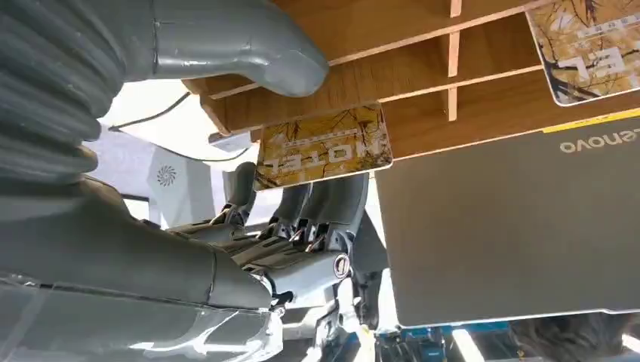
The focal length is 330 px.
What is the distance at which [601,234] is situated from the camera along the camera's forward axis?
0.23m

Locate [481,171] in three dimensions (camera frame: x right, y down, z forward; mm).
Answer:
(134, -10, 271)

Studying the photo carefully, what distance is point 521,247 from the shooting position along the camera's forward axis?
0.24 m

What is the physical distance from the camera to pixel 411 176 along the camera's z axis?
0.29 meters

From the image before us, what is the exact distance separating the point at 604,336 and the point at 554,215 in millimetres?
617

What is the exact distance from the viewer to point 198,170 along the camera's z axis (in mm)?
1190

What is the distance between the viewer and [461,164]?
28.0cm

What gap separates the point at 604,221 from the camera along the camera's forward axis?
0.23 meters

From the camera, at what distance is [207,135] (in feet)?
1.49

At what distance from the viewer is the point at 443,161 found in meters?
0.29

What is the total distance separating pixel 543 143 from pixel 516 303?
0.431 ft

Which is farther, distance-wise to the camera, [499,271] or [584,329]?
[584,329]

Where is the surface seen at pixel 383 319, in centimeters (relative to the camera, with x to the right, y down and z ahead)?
(38.0, 82.8, 197.9)

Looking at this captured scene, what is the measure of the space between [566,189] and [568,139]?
4.5cm

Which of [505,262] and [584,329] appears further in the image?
[584,329]

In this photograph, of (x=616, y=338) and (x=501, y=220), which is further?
(x=616, y=338)

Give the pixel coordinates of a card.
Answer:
[324,154]

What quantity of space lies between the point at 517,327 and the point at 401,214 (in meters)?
0.62
